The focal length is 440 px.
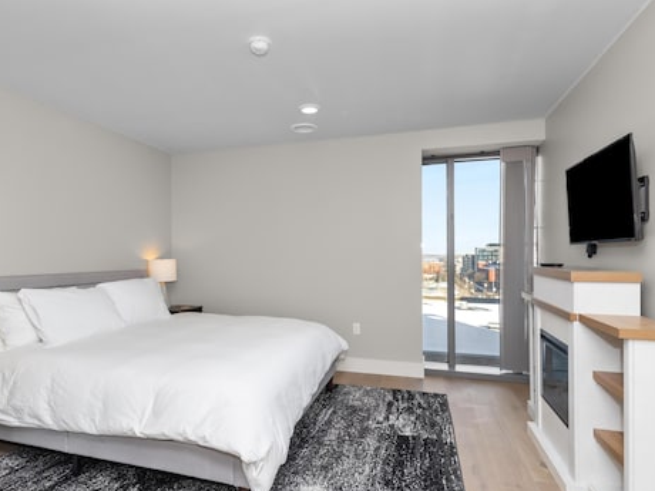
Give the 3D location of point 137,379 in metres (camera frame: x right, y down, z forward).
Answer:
(-1.02, 0.71, 2.25)

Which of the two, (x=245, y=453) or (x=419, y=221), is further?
(x=419, y=221)

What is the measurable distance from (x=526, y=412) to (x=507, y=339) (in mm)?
1034

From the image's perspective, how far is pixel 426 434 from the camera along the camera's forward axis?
3.19m

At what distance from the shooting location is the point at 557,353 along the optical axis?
2.83 metres

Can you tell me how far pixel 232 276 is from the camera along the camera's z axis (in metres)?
5.13

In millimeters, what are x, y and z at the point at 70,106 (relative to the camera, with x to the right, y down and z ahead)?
(-2164, -1174, 3490)

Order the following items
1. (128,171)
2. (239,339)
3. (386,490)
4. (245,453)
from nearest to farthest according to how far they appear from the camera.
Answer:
(245,453), (386,490), (239,339), (128,171)

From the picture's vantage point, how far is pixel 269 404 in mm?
2222

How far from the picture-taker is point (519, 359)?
465 centimetres

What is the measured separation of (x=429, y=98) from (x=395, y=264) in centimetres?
173

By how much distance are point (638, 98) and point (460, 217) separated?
2451mm

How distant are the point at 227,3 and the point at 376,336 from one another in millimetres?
3540

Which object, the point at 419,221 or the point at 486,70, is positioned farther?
the point at 419,221

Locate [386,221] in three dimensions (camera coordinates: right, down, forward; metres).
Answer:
(0.60, -0.25, 4.72)

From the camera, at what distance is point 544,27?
2.59 metres

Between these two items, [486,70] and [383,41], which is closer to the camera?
[383,41]

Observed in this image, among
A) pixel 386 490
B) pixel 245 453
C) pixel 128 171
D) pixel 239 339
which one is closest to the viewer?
pixel 245 453

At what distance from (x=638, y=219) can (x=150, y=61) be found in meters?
2.96

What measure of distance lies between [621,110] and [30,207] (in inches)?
164

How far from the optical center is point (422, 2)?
2235 millimetres

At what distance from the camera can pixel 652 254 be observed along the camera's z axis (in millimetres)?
2417

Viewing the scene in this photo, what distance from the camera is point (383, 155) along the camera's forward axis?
15.5ft
